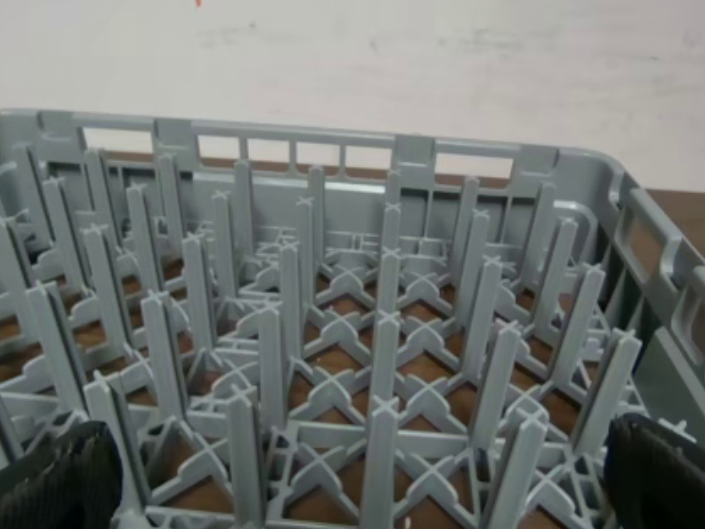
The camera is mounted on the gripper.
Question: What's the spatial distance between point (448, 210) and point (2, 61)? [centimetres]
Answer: 50.6 cm

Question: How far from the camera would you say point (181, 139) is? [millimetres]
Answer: 435 mm

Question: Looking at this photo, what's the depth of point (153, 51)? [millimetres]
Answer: 567 mm

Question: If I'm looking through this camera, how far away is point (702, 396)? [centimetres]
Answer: 25.7 cm

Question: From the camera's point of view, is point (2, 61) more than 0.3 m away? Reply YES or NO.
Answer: YES

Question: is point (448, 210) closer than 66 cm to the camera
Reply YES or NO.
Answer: YES

